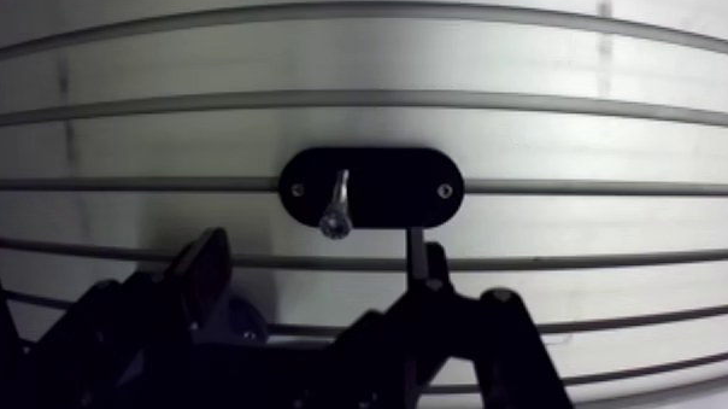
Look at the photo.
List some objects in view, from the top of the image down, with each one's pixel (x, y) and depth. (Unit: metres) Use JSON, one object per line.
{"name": "black oval plate", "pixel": [387, 188], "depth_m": 0.256}
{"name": "silver metal bolt", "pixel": [335, 222], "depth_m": 0.217}

